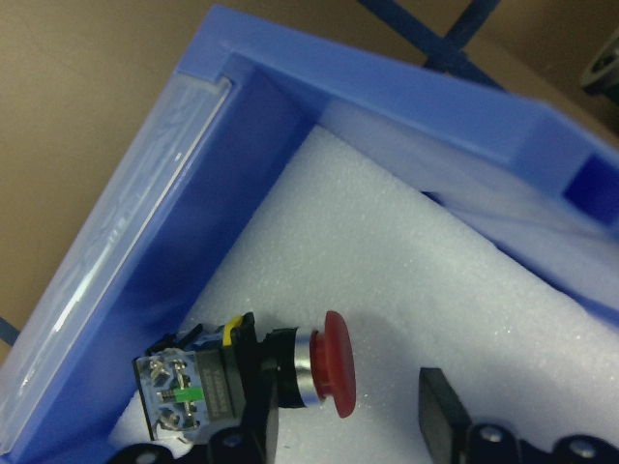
Measured from the camera, the point at x=597, y=34 sits behind the point at x=402, y=150 by 79 mm.
The point at x=597, y=34 lies at a distance from the point at x=322, y=59 of about 158 mm.
The segment joining the point at x=550, y=155 and the point at x=208, y=297 has a length of 151 mm.
The distance separating the point at x=3, y=368 and the point at x=402, y=150 is roughly 176 mm.
The range offset of the point at x=208, y=297 beyond the point at x=91, y=243 is 28 mm.
In camera coordinates, the point at x=550, y=155 has a depth of 72 mm.
